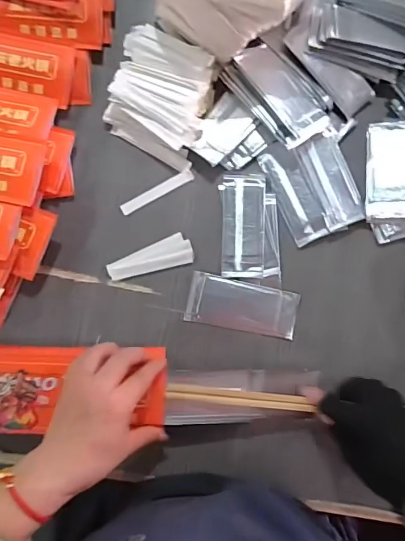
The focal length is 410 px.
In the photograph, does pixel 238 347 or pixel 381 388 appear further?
pixel 238 347

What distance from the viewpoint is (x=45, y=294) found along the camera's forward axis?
0.483 meters

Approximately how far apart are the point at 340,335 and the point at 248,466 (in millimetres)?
180

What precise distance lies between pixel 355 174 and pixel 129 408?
1.184 ft

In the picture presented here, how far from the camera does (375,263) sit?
0.478 meters

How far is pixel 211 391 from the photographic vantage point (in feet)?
1.474

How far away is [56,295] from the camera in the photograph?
481 mm

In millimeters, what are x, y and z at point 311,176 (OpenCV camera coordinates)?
(130, -112, 483)

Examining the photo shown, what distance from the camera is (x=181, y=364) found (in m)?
0.470

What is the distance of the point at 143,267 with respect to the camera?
480 millimetres

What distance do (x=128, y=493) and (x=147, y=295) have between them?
8.51 inches

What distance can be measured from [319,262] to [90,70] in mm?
349

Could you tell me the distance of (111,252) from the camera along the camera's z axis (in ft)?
1.589

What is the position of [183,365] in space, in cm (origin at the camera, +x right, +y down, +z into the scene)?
(-2.0, 10.7, 46.9)

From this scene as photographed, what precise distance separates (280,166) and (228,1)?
0.566 feet

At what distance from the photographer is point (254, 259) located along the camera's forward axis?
0.476 metres

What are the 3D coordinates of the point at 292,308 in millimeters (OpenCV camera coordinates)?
(105, 44, 470)

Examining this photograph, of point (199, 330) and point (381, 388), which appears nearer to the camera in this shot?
point (381, 388)

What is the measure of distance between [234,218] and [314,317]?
0.487ft

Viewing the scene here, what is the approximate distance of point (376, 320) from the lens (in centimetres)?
47.1

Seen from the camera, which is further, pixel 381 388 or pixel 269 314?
pixel 269 314
